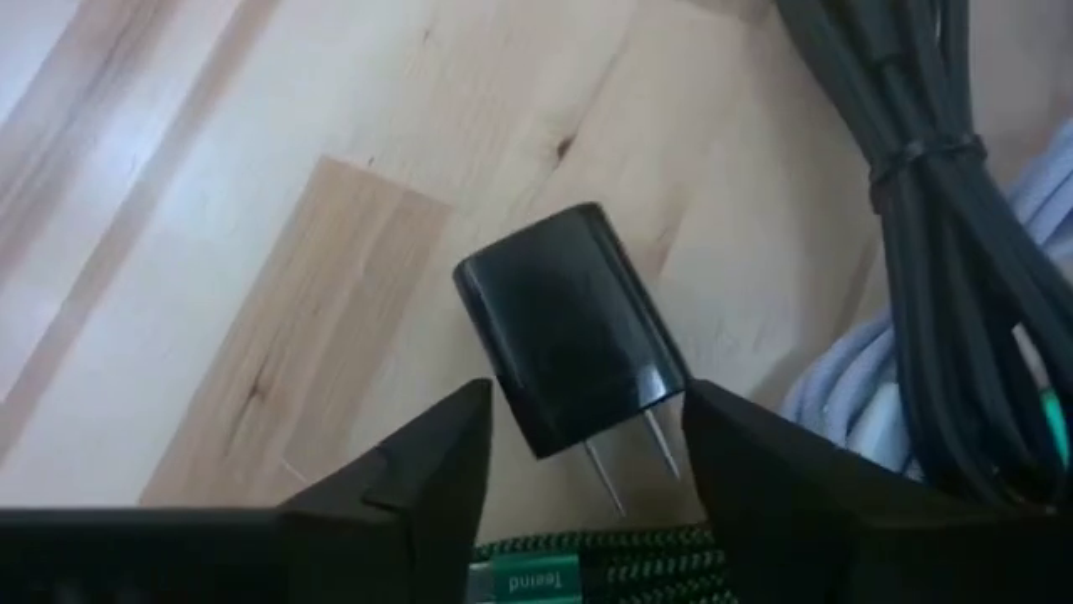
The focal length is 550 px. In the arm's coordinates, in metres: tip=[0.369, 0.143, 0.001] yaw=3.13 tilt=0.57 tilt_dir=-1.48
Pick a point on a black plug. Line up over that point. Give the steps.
Black plug: pixel (570, 328)
Spot straight below the gripper: (591, 400)
Error right in the image ~ -0.004 m
Error up in the image ~ 0.013 m
Image right, in the arm's axes = (cos(yaw), sin(yaw)) = (cos(3.13), sin(3.13)) = (-1.000, 0.012)
Image up, in the arm's axes = (-sin(yaw), cos(yaw)) = (-0.012, -1.000)
Move = error right * image right + error up * image up = -0.004 * (-1.000, 0.012) + 0.013 * (-0.012, -1.000) = (0.004, -0.013) m
New position = tip + move = (0.369, 0.143) + (0.004, -0.013) = (0.373, 0.130) m
Distance to move = sqrt(0.004**2 + (-0.013)**2) = 0.014 m
Lined up before the move (within 0.02 m)? 0.014 < 0.02, so yes
